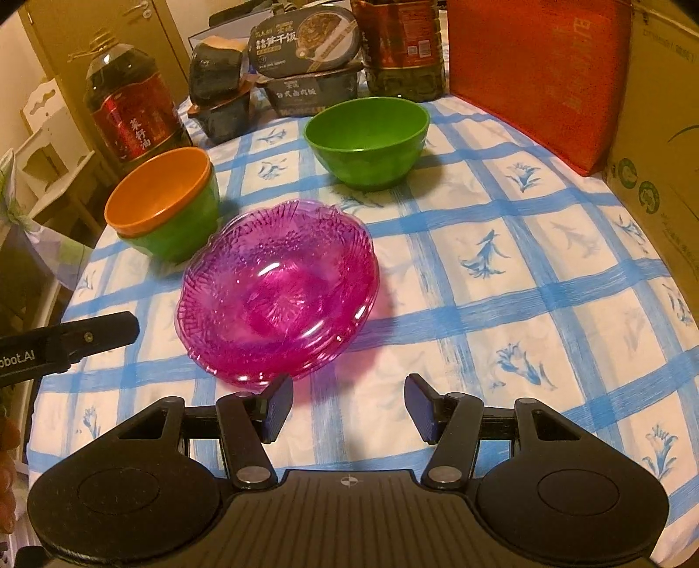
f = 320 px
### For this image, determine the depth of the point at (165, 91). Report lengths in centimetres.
roughly 43.5 centimeters

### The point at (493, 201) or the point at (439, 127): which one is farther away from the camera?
the point at (439, 127)

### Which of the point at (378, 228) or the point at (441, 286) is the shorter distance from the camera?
the point at (441, 286)

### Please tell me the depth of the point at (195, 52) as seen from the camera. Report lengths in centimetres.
roughly 38.8 centimeters

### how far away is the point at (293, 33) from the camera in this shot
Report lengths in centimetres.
roughly 41.7 centimeters

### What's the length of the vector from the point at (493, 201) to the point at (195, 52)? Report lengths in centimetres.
roughly 53.1 centimeters

